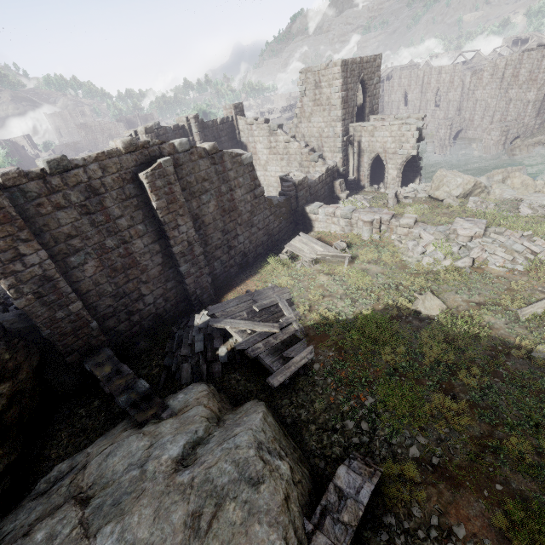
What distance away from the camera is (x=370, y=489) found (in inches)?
214

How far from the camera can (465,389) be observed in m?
7.50

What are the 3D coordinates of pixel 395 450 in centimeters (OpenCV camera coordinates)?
(298, 430, 660)

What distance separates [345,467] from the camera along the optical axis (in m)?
5.88

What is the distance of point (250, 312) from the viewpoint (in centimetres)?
1082

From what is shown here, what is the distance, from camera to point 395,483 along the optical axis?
19.6 ft

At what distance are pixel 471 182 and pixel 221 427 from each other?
69.5 feet

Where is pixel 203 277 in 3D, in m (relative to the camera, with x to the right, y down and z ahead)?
(-3.30, 0.23, 13.10)

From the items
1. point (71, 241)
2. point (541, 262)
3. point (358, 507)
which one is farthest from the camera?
point (541, 262)

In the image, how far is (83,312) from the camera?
9.41 metres

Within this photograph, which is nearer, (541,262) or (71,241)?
(71,241)

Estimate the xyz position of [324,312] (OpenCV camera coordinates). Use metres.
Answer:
(2.08, 1.63, 11.01)

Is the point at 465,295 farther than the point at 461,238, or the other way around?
the point at 461,238

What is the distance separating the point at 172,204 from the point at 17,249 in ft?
16.3

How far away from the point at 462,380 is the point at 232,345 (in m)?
7.34

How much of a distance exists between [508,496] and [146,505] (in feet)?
23.5

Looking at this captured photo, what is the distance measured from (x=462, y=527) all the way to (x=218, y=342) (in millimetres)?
7926

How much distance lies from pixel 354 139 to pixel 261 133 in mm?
8242

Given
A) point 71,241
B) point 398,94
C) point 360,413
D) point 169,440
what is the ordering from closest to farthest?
point 169,440, point 360,413, point 71,241, point 398,94

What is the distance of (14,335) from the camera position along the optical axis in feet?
29.1

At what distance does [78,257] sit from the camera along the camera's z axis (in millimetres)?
9156

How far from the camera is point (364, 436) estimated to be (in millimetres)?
6922

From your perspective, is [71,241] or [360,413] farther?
[71,241]
